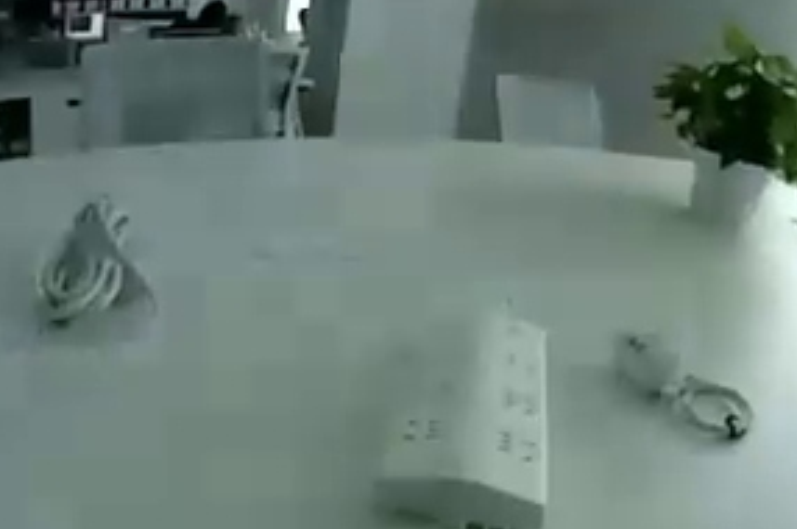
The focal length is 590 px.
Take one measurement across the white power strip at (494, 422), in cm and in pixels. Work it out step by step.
Real size ≈ 9.0 cm
Edges: (398, 413), (548, 428)
Size in the image = √((548 - 398)² + (428 - 413)²) = 151 px
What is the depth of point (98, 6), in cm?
376.3
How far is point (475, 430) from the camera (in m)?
0.33
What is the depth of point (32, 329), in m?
0.39
